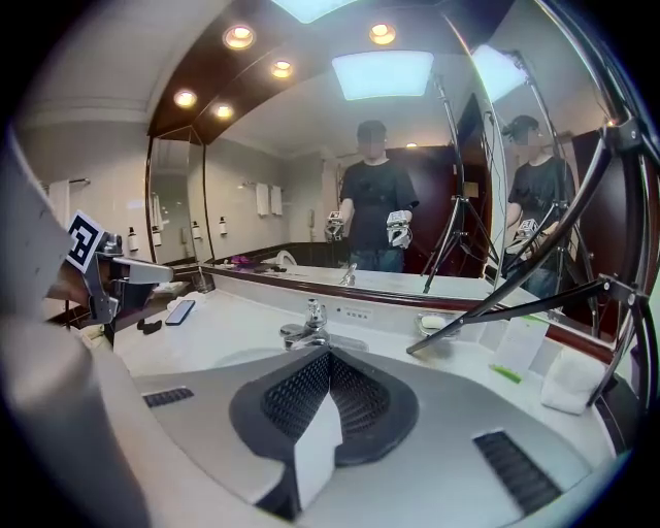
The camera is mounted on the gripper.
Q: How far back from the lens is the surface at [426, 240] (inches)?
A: That's 58.8in.
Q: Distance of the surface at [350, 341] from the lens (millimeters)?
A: Its depth is about 390mm.
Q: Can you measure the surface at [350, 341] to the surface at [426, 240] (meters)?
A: Approximately 1.529m.
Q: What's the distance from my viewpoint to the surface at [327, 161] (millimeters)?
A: The camera is 1806mm from the surface at [327, 161].
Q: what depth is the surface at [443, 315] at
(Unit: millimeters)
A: Roughly 319mm.
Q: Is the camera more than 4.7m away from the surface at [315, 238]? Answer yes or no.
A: no
